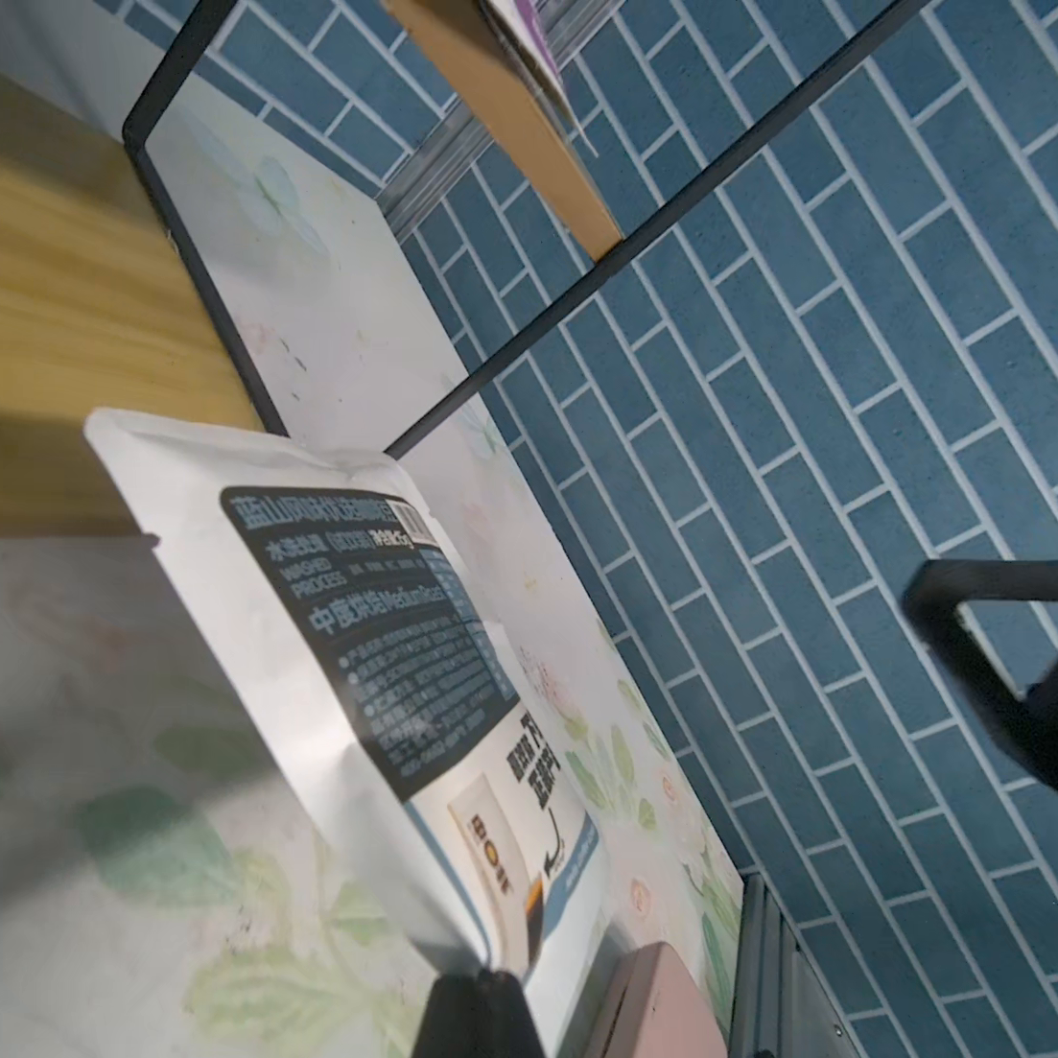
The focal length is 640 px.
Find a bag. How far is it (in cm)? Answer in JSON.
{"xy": [305, 557], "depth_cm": 11.2}
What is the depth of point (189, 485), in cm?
10.6
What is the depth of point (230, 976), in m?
0.18
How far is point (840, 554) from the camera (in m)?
0.56
